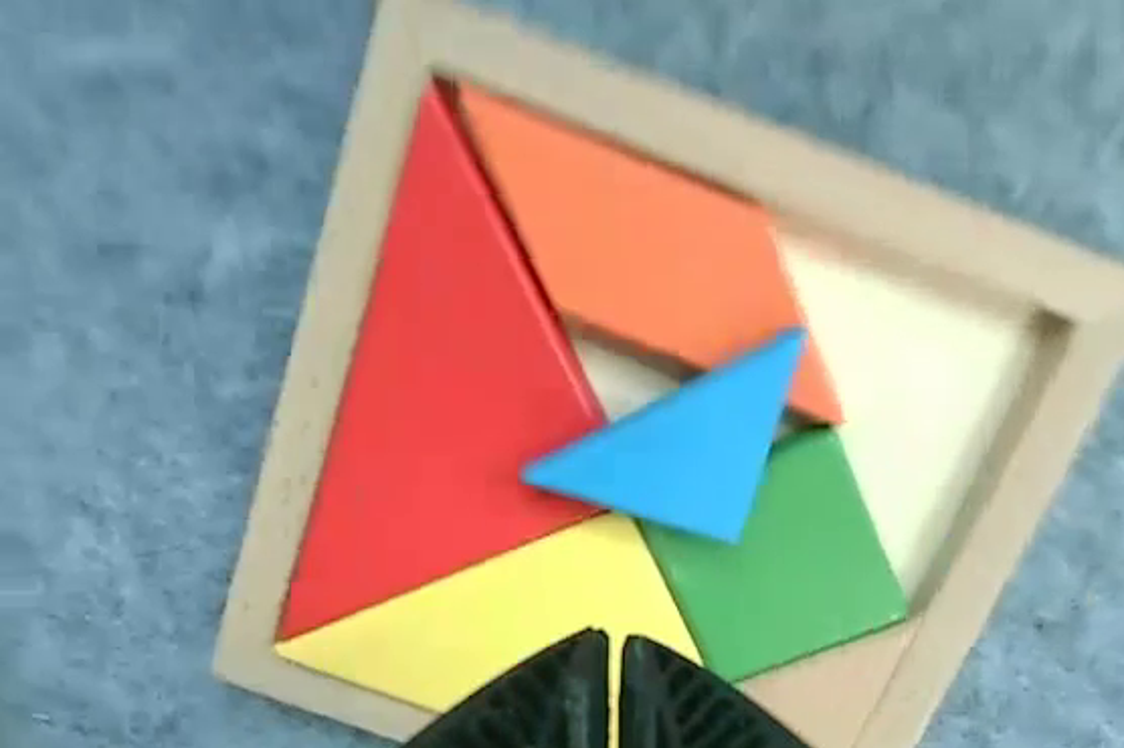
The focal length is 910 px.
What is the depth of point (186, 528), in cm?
16.2
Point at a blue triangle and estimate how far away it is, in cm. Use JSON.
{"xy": [678, 445], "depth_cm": 13.8}
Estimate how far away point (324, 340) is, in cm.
14.2
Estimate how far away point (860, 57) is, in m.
0.135
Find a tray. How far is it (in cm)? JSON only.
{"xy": [1104, 342], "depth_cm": 13.9}
